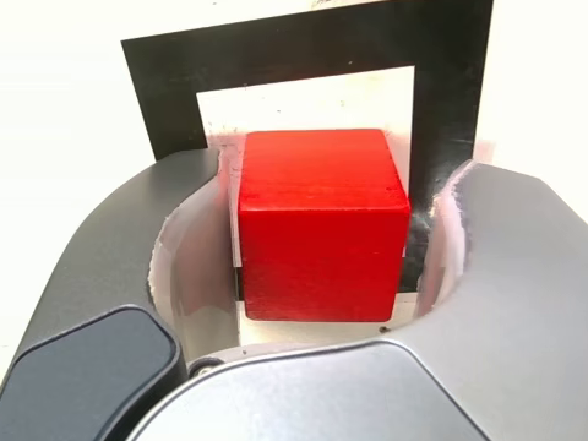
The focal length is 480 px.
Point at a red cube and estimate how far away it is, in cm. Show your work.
Pixel: (324, 207)
Endpoints: (239, 226), (407, 226)
Size in pixels = 407 − 239 = 168 px
Real size ≈ 3.9 cm
Depth = focal length × real size / size in pixels = 480 × 3.9 / 168 = 11.1 cm
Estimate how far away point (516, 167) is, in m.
0.144
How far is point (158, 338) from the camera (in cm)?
6.9
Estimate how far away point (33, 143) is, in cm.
15.7
